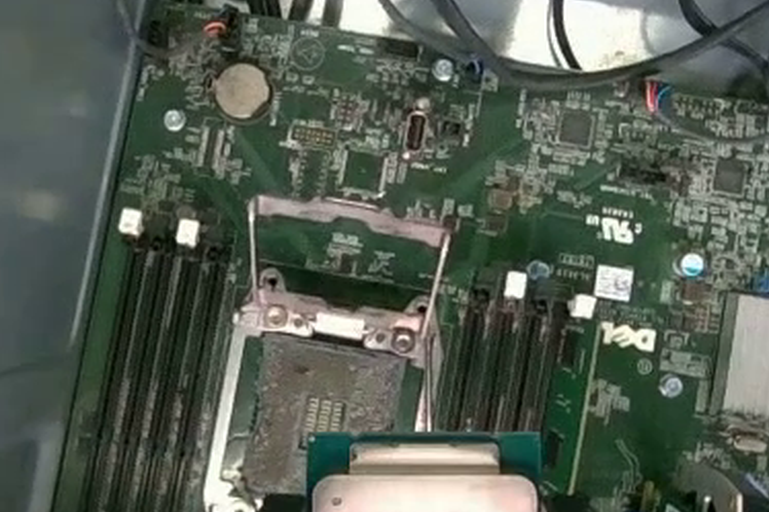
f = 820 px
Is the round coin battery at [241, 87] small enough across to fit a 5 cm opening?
yes
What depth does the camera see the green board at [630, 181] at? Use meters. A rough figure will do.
0.30
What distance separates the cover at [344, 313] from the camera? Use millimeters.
285
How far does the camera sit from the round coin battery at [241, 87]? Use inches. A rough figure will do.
12
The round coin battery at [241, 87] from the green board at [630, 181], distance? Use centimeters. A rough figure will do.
15
